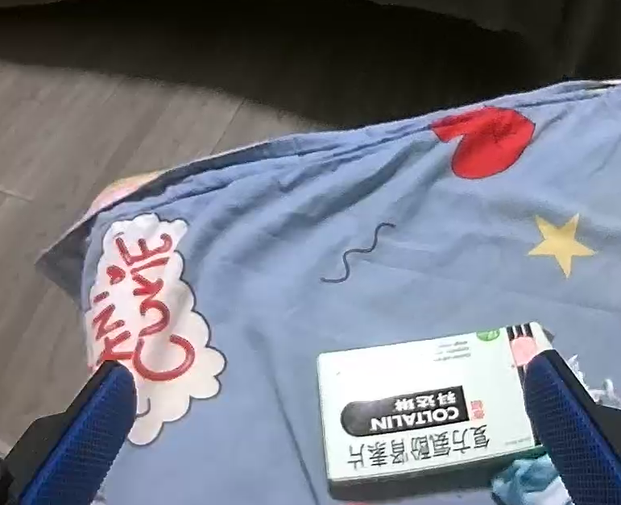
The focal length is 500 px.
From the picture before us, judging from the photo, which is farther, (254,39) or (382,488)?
(254,39)

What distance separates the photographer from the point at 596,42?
53.9 cm

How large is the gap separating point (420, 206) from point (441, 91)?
48.8 centimetres

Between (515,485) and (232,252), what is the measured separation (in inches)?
8.41

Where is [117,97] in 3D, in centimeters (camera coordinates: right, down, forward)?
(-32.6, -25.6, 76.2)

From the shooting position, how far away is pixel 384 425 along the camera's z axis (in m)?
0.237

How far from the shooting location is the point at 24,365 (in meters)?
0.521

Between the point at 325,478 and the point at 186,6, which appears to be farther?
the point at 186,6

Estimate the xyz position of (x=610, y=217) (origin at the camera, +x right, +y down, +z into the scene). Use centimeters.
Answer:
(22.6, -2.4, 32.6)

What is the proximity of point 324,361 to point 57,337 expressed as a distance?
1.381 feet

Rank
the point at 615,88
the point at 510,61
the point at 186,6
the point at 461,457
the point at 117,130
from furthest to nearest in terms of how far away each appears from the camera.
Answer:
the point at 186,6
the point at 510,61
the point at 117,130
the point at 615,88
the point at 461,457

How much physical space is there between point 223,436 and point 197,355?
51 mm

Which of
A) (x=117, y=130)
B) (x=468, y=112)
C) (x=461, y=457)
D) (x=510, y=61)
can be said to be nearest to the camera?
(x=461, y=457)

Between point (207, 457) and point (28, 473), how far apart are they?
19.1 cm

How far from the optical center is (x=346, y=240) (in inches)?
12.61

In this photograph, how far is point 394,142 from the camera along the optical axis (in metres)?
0.349

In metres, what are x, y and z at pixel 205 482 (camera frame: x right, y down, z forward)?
(-0.056, 0.122, 0.240)

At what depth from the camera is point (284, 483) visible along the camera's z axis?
0.240 m

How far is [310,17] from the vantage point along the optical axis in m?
0.851

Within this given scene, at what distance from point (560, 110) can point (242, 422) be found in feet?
1.151

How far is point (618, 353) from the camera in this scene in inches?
10.70

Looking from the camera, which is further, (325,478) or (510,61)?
(510,61)

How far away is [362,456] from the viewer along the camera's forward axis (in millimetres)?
229
